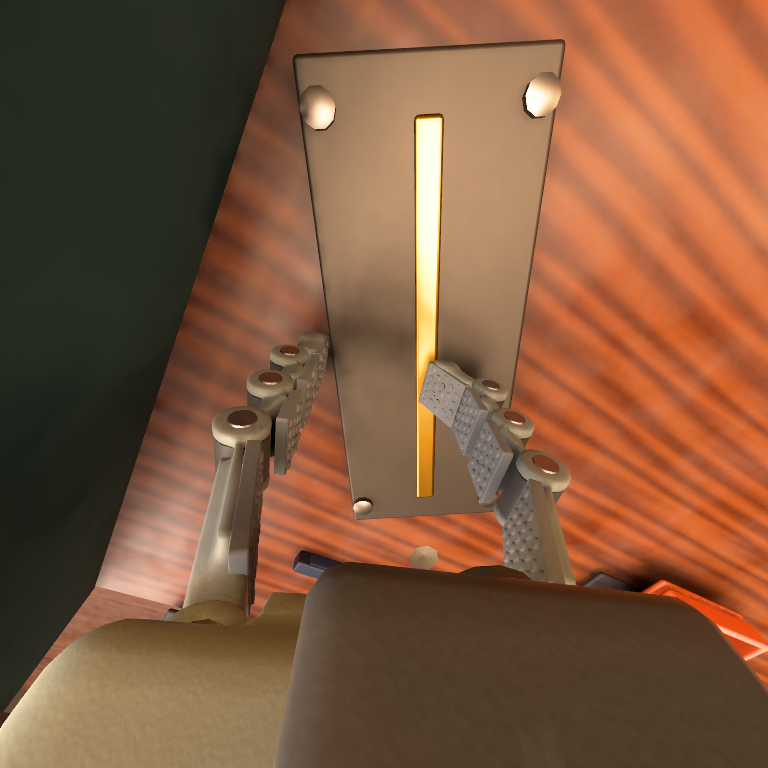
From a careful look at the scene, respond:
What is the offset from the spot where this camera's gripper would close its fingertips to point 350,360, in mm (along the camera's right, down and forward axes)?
(-17, -10, 8)

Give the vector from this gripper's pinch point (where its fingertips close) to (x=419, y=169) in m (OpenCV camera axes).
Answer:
(0.012, -0.078, -0.028)

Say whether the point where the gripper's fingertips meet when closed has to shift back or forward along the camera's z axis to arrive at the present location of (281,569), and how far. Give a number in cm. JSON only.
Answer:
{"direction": "forward", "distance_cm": 9.9}

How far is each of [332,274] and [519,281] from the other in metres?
0.08

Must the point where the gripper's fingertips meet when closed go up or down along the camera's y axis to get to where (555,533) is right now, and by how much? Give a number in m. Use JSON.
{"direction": "down", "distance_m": 0.035}

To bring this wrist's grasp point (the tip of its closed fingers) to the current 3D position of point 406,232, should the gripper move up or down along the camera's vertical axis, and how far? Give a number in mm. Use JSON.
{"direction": "up", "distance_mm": 60}

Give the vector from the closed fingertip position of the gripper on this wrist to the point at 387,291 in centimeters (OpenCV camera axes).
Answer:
(0.1, -3.9, -0.7)

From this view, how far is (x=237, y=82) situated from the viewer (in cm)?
10.4

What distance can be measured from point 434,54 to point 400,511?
21.1cm

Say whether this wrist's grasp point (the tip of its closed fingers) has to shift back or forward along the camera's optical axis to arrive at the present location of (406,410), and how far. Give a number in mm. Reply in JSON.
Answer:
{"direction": "forward", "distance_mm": 22}

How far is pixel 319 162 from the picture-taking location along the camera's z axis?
12.0 cm

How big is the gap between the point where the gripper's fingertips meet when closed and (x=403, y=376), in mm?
15

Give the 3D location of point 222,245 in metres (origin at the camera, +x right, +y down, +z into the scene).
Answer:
(-0.070, -0.060, 0.143)

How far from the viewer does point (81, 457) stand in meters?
0.13

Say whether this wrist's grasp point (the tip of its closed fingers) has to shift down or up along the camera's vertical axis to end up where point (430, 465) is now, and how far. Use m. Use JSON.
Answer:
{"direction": "down", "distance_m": 0.047}

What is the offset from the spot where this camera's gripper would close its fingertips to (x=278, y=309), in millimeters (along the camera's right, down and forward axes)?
(-51, -35, 7)

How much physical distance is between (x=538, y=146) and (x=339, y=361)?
11.4 centimetres

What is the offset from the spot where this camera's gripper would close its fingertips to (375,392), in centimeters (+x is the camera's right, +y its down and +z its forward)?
(-0.5, 0.5, 1.6)

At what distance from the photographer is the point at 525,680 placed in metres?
0.02

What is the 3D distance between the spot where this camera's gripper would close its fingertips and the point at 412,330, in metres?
0.03
